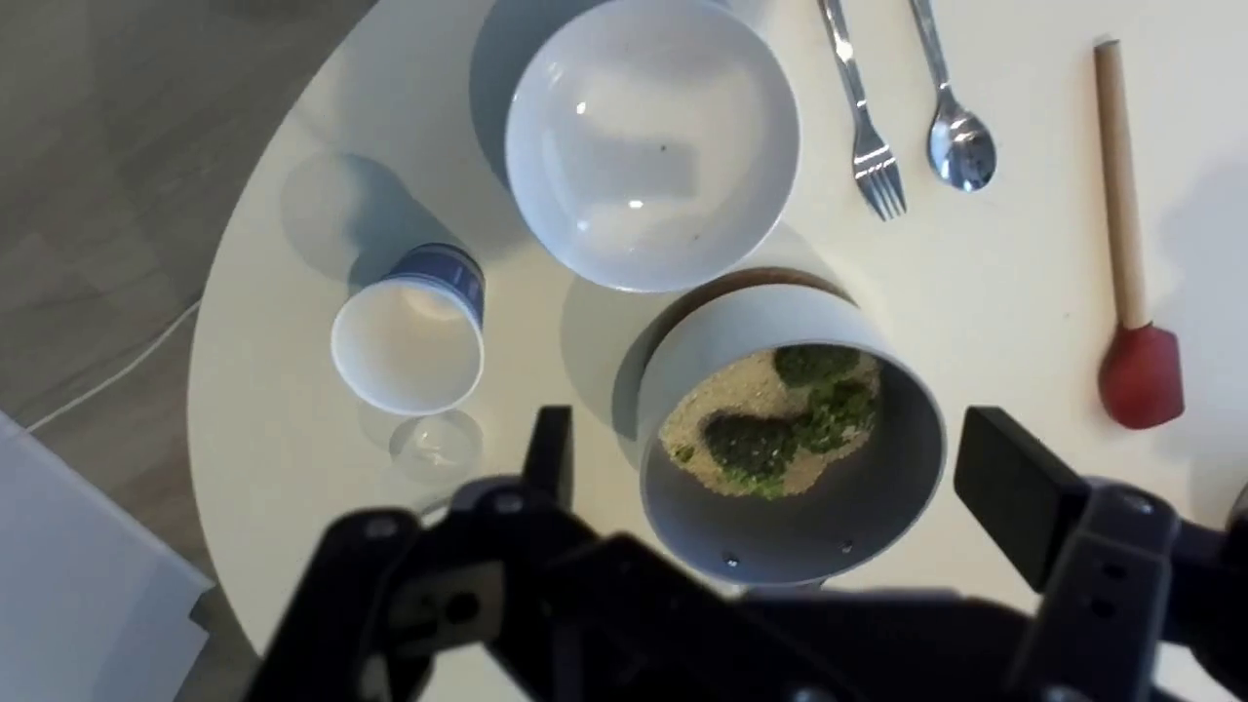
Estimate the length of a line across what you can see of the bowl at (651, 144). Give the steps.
Physical size ≈ 18.0 cm
Edges: (505, 146), (799, 146)
Size in pixels = 799 - 505 = 294 px
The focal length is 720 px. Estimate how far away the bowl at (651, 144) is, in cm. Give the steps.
Distance = focal length · physical size / size in pixels = 720 · 18.0 / 294 = 44.1 cm
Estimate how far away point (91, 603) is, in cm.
131.5
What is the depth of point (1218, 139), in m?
0.500
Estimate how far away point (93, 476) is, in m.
1.442
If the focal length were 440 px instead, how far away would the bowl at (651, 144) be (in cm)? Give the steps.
Distance = focal length · physical size / size in pixels = 440 · 18.0 / 294 = 26.9 cm
